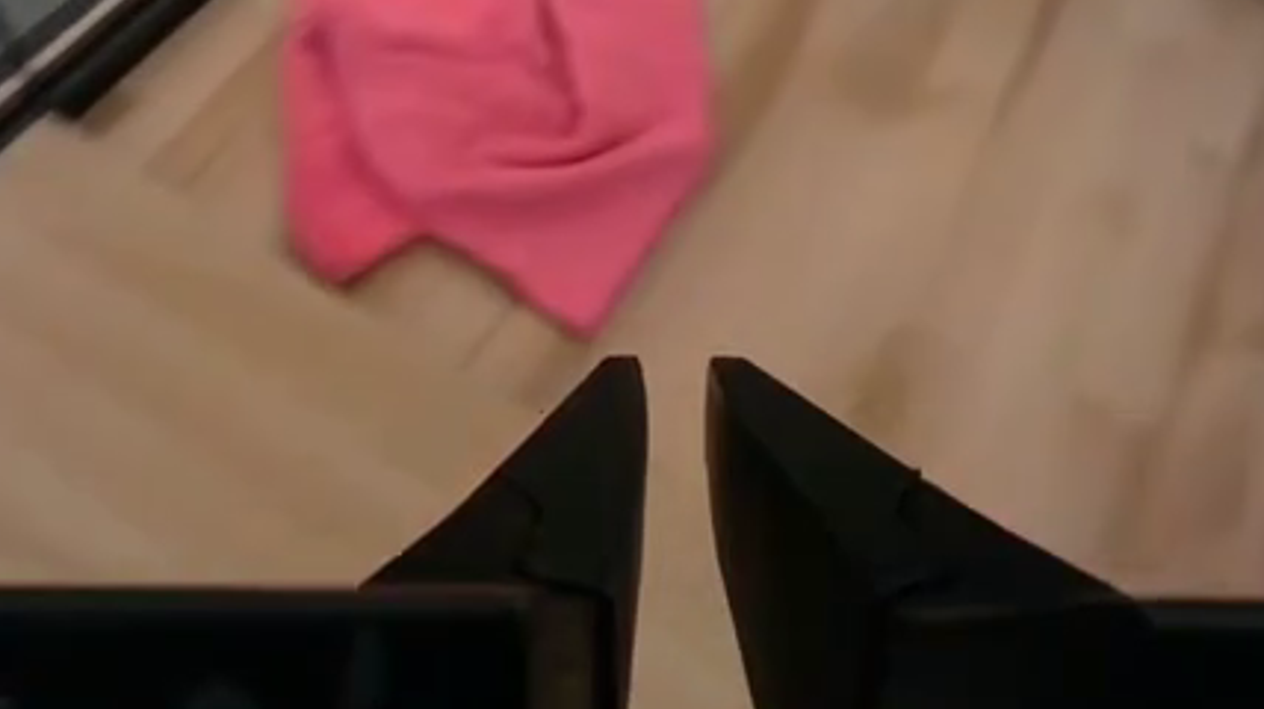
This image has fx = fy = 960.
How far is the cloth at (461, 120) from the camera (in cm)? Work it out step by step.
Physical size: about 21.3 cm
Opposite edges: (284, 127), (709, 111)
Apparent size = sqrt((709 - 284)^2 + (127 - 111)^2) = 425 px
Distance from the camera = focal length * physical size / apparent size = 960 * 21.3 / 425 = 48.1 cm
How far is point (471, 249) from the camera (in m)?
0.45
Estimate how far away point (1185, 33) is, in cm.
60.5
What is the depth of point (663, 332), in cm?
45.5
